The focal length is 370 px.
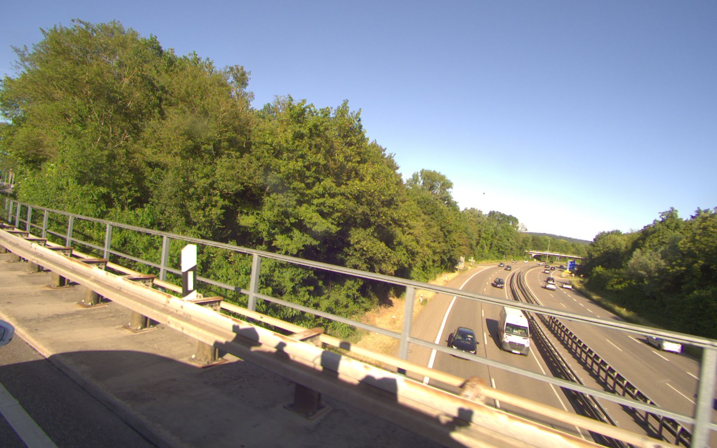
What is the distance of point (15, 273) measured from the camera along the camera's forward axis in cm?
655

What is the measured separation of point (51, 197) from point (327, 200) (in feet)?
40.6

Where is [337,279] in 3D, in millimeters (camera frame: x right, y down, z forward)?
(-1797, 3453, 29108)

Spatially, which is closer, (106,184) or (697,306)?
(106,184)

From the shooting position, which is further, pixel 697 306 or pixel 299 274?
pixel 697 306

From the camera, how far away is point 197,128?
56.7ft

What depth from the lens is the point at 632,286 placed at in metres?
63.8

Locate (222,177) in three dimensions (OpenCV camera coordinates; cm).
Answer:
(-655, -261, 1752)

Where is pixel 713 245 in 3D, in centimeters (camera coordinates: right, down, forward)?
(4474, 140, 4670)

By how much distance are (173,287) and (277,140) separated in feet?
27.3

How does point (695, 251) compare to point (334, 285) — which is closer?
point (334, 285)

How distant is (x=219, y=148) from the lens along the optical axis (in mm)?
18451

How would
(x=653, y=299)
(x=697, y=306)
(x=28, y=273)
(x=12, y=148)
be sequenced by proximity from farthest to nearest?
(x=653, y=299) > (x=697, y=306) > (x=12, y=148) > (x=28, y=273)

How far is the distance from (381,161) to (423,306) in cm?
1652

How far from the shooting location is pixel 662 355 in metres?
33.7

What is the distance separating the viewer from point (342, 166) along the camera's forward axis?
24777 mm

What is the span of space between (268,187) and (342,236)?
788 centimetres

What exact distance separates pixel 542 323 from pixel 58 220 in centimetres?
4265

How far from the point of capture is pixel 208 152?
17.9 m

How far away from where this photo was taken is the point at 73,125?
15925 mm

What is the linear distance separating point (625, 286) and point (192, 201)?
87.1 m

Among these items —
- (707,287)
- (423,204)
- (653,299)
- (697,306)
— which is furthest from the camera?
(423,204)

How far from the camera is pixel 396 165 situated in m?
39.6
